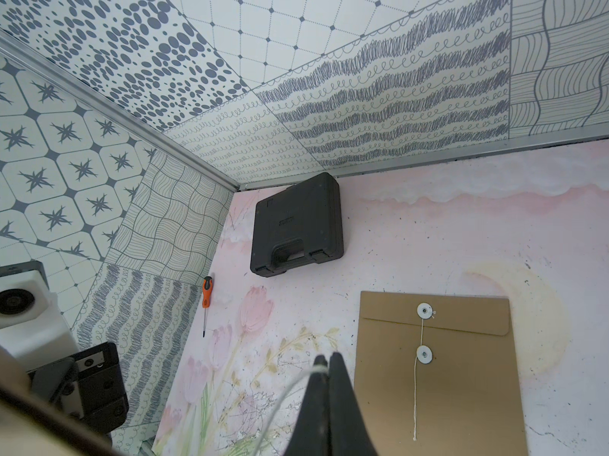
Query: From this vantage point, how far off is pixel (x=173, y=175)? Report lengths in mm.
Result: 800 mm
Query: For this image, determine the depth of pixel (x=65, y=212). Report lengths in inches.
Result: 24.4 in
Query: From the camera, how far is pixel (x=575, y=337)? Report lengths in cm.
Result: 30.2 cm
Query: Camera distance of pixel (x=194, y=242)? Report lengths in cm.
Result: 84.8 cm
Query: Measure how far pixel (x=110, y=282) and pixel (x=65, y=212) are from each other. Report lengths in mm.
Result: 177 mm
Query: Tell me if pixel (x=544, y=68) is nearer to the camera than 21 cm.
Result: No
